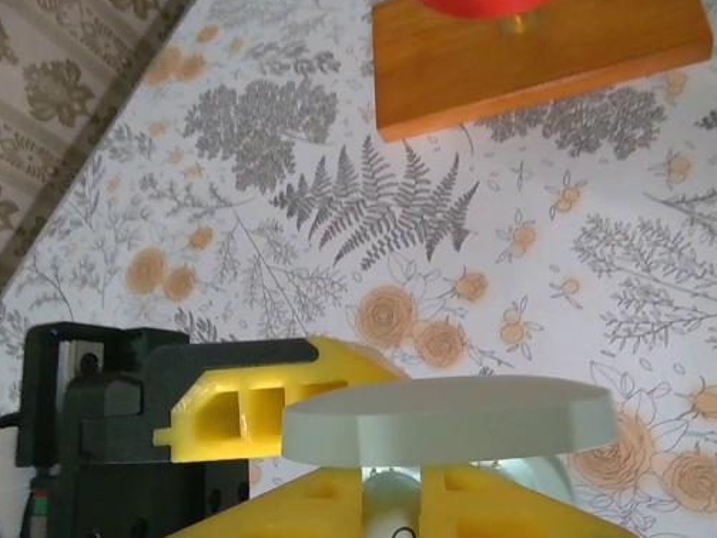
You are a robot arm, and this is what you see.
the depth at the surface at (538, 380)? It's about 0.097 m away.
Looking at this photo, what's the depth of the surface at (687, 478)? About 0.257 m from the camera.
What is the distance between the surface at (12, 151) and the surface at (290, 209), measured point to point? About 0.334 m.
depth of the surface at (304, 468) The camera is 0.339 m from the surface at (304, 468).
Measure the straight-line distance from the surface at (365, 343) to the surface at (687, 478). I get 0.189 m.
What's the distance to the surface at (12, 151) from the camera position? Depth: 0.562 m.
For this image, determine the depth of the surface at (290, 209). 0.418 m, roughly.
